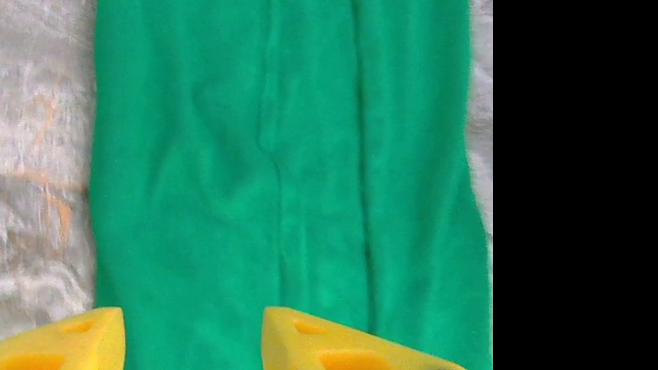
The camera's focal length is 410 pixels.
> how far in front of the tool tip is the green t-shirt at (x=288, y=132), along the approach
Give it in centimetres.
Around 13.7 centimetres to go.
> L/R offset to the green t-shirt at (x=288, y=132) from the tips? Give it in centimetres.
That's 5.0 centimetres to the right.
